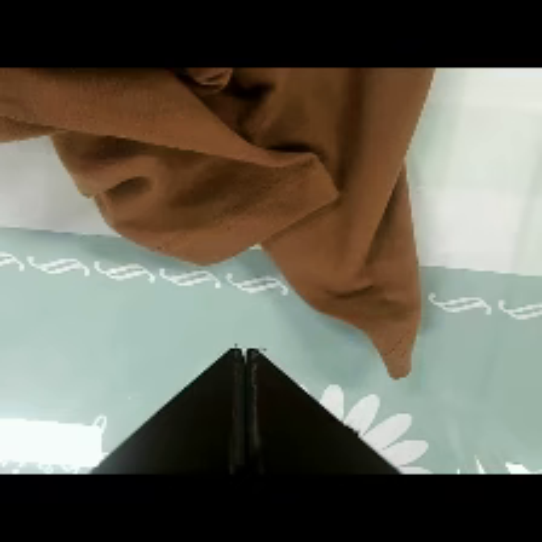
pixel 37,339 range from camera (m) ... 0.32
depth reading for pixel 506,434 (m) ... 0.32
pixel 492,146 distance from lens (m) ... 0.27
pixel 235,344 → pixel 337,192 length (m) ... 0.10
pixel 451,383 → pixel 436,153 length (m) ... 0.12
